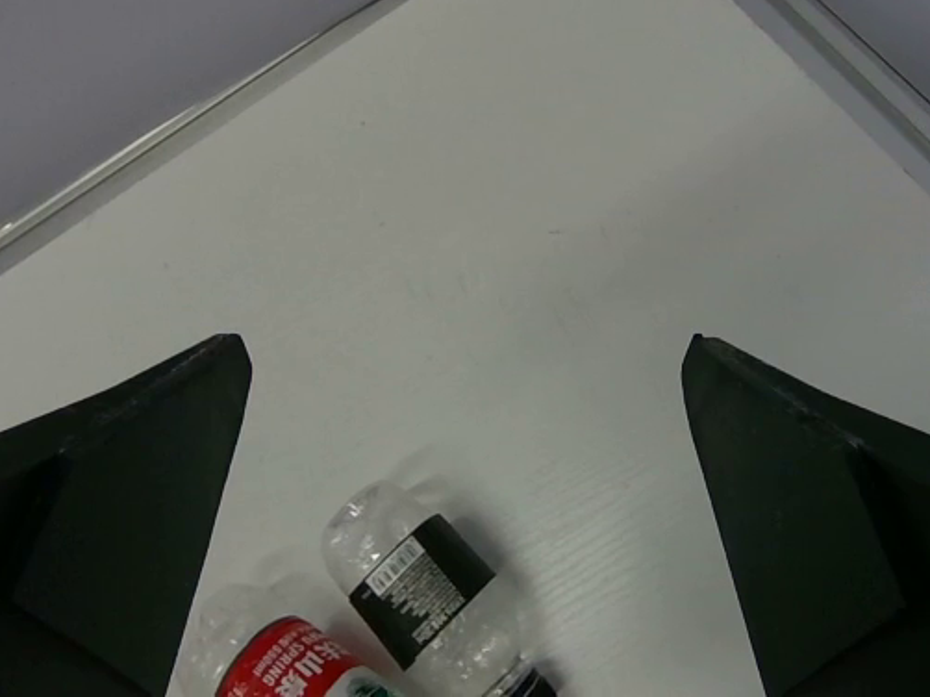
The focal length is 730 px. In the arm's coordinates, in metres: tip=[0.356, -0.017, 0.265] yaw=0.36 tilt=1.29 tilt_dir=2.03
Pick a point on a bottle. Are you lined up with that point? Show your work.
Bottle: at (432, 599)
Where the gripper would land if lowered straight down: (635, 484)
Gap right in the picture ~ -0.091 m
Gap up in the picture ~ -0.054 m
Picture right, in the arm's axes = (cos(yaw), sin(yaw)) = (cos(0.36), sin(0.36)) = (0.936, 0.352)
Picture up, in the arm's axes = (-sin(yaw), cos(yaw)) = (-0.352, 0.936)
Move = gap right * picture right + gap up * picture up = -0.091 * (0.936, 0.352) + (-0.054) * (-0.352, 0.936) = (-0.066, -0.083) m
Target = tip + move = (0.356, -0.017) + (-0.066, -0.083) = (0.290, -0.100) m
Distance to move = sqrt((-0.066)**2 + (-0.083)**2) = 0.106 m
Lined up (within 0.02 m)? 0.106 >= 0.02, so no
